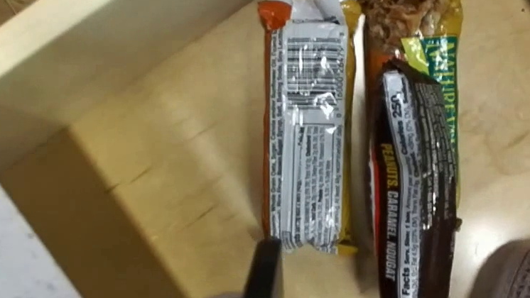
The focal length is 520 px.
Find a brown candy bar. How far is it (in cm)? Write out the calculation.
Position in the image: (415, 212)
Opposite edges: (372, 204), (455, 198)
Apparent size = √((455 - 372)² + (204 - 198)²) = 83 px
Actual size ≈ 3.5 cm
Depth = focal length · actual size / apparent size = 520 · 3.5 / 83 = 21.9 cm
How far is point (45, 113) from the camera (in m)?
0.226
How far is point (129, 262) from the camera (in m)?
0.268
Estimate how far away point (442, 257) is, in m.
0.218
